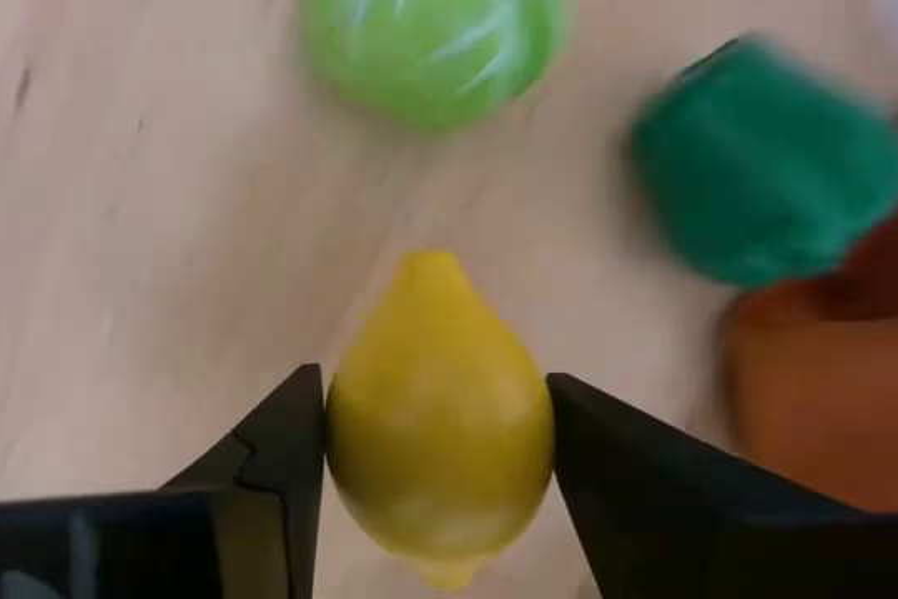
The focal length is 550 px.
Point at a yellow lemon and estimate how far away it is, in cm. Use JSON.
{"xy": [441, 426], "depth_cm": 8.6}
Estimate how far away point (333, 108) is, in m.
0.13
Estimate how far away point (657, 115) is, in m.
0.13
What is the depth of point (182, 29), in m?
0.12
